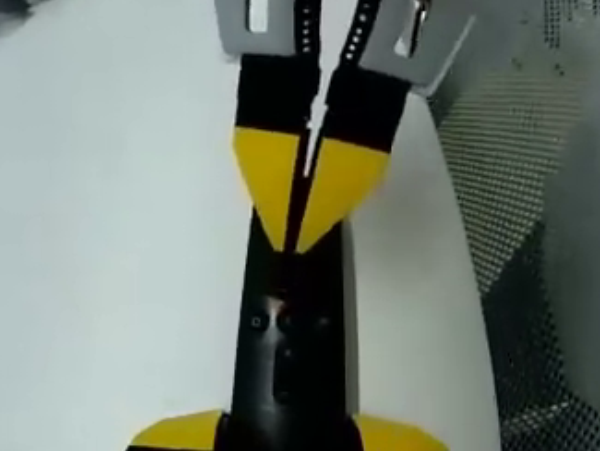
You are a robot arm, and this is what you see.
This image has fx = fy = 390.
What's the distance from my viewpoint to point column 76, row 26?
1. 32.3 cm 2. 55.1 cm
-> 1. 32.3 cm
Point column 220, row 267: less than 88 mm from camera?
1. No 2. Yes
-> 1. No
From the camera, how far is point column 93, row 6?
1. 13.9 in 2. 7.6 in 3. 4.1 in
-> 1. 13.9 in
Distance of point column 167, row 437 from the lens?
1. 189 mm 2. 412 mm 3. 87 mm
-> 3. 87 mm
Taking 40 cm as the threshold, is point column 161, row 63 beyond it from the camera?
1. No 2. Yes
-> 1. No
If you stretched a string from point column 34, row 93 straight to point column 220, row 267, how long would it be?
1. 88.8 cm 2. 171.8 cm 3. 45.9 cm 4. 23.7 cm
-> 4. 23.7 cm
